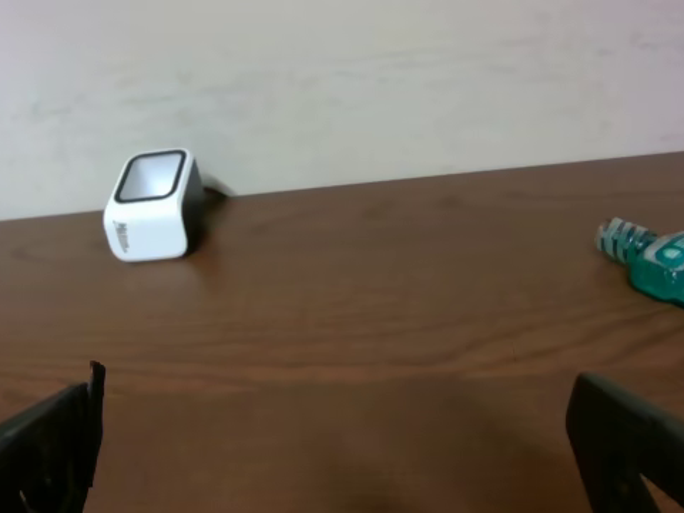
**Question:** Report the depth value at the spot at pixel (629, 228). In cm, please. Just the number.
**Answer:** 39.6

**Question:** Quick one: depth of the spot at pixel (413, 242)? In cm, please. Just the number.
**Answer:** 47.2

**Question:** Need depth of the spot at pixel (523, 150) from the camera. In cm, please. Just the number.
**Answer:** 58.3

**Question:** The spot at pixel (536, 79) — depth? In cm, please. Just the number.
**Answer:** 53.9

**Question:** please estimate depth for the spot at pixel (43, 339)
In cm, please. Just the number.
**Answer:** 40.3

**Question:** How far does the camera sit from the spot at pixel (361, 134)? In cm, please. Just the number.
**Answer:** 57.7

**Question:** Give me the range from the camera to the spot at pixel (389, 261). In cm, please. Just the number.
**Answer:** 44.9

